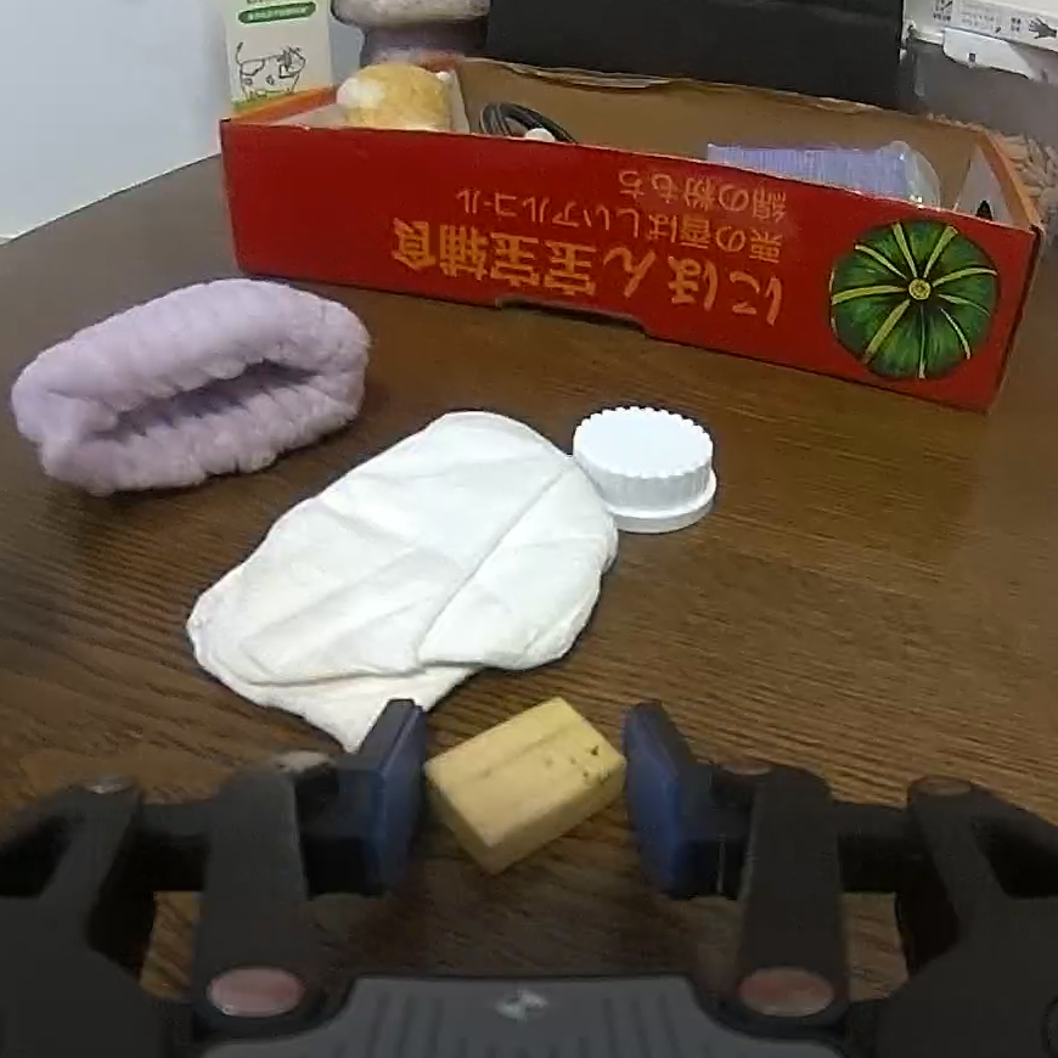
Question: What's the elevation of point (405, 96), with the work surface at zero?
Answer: approx. 74 millimetres

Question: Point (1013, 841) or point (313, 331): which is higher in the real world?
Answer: point (1013, 841)

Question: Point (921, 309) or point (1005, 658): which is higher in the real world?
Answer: point (921, 309)

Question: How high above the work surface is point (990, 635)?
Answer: approx. 0 millimetres

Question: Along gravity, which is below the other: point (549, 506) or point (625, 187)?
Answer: point (549, 506)

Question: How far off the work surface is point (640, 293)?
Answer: approx. 19 millimetres

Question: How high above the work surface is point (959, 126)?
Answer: approx. 72 millimetres

